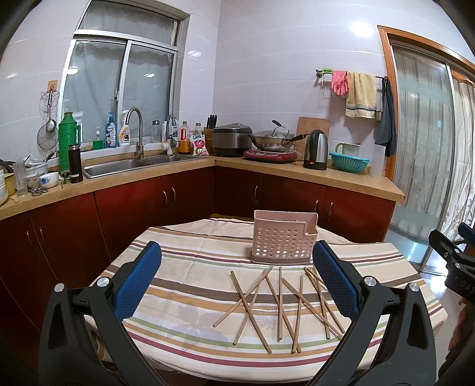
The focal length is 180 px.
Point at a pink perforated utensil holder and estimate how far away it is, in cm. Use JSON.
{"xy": [283, 237], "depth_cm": 47.1}
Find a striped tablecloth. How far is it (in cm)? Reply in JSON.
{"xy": [184, 285], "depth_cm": 40.2}
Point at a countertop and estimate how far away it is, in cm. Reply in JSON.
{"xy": [297, 175], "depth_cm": 89.9}
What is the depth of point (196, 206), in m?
1.14
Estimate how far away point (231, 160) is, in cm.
116.4
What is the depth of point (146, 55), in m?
1.21
